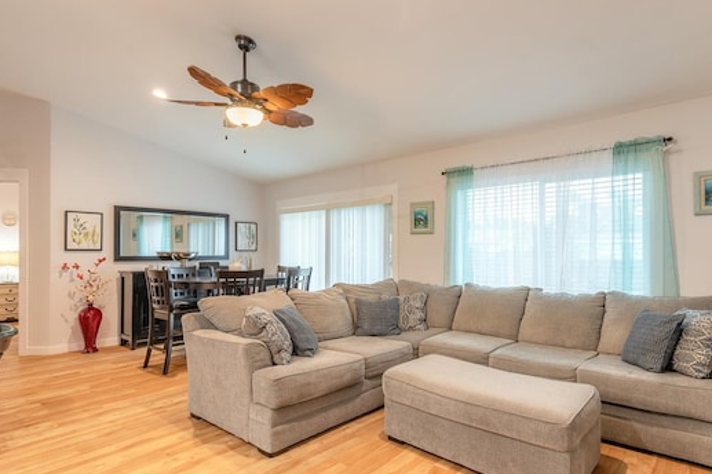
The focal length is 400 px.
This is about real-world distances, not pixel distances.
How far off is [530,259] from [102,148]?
5313mm

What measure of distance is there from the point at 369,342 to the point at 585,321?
1727 millimetres

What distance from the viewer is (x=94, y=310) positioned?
5046 mm

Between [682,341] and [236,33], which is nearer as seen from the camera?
[682,341]

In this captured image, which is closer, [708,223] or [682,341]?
[682,341]

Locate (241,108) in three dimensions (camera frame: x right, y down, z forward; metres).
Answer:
(-0.83, -0.94, 3.02)

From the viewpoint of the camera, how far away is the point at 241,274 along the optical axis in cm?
402

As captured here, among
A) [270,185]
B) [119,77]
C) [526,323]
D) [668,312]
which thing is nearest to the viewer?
[668,312]

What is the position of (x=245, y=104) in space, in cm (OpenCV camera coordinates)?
(-80, -97, 300)

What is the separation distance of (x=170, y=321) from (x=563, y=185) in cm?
408

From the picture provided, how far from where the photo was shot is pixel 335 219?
5.78m

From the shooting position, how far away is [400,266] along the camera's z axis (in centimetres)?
491

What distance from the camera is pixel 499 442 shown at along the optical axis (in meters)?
1.99

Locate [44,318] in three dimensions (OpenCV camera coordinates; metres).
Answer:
(-3.62, 0.97, 4.87)

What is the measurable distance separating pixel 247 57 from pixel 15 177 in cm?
348

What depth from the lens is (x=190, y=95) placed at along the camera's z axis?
422cm

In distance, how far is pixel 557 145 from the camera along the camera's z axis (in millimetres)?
3667

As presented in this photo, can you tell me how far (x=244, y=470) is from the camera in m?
2.22

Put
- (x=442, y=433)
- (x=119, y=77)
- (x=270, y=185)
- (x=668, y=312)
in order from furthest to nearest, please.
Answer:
(x=270, y=185), (x=119, y=77), (x=668, y=312), (x=442, y=433)

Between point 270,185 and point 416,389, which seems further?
point 270,185

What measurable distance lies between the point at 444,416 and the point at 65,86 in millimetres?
4901

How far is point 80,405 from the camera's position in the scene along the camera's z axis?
3226 mm

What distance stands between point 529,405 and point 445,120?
278cm
